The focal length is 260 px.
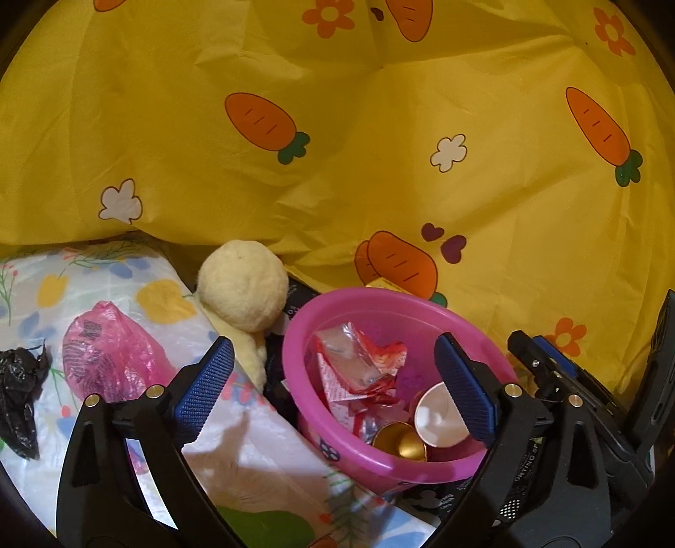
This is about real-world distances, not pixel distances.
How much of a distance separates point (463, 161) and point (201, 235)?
417 millimetres

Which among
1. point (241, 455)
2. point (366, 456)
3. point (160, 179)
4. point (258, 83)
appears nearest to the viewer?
point (366, 456)

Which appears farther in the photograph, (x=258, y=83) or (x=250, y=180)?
(x=250, y=180)

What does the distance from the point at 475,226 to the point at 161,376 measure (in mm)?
425

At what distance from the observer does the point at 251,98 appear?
32.1cm

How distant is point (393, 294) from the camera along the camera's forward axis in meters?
0.319

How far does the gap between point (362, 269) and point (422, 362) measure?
0.210 metres

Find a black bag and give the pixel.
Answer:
[21,392]

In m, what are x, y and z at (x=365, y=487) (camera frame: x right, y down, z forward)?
(0.026, 0.184, 0.156)

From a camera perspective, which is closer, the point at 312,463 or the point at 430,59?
the point at 312,463

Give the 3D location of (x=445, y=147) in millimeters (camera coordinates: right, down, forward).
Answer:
(172, -188, 341)

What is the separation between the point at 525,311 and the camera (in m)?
0.321

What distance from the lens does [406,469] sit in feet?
0.371

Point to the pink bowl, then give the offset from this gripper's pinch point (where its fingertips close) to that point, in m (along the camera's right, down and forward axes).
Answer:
(338,460), offset (0.003, 0.118, 0.033)

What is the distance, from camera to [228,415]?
18.2cm

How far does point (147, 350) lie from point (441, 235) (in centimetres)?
40.0

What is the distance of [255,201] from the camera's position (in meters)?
0.440

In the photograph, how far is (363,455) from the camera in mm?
120

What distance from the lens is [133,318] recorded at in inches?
8.46
